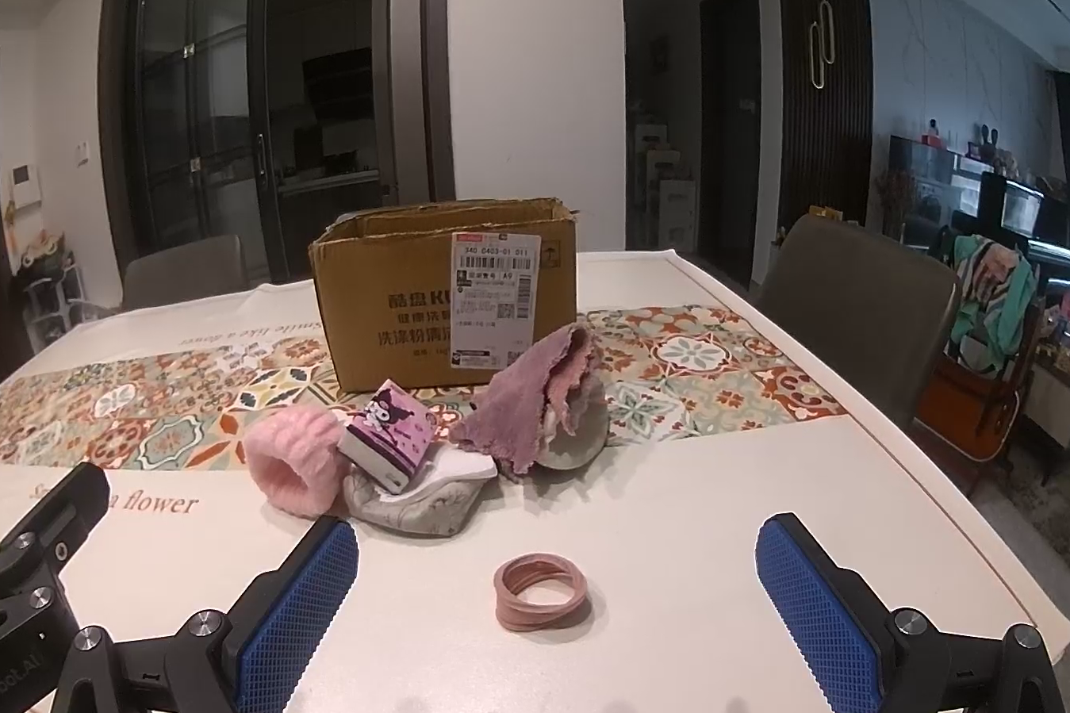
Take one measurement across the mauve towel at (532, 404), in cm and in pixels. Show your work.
Actual span ≈ 10.7 cm
Endpoints: (477, 450), (596, 352)
Span in pixels = sqrt((596 - 477)^2 + (450 - 352)^2) = 154 px
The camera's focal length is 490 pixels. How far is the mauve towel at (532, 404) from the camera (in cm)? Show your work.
Distance from the camera = focal length * actual span / span in pixels = 490 * 10.7 / 154 = 34.0 cm
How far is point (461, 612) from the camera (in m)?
0.238
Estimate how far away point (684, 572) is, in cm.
25.8
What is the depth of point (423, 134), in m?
1.526
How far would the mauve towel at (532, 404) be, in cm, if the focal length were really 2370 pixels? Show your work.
Distance from the camera = focal length * actual span / span in pixels = 2370 * 10.7 / 154 = 164.7 cm
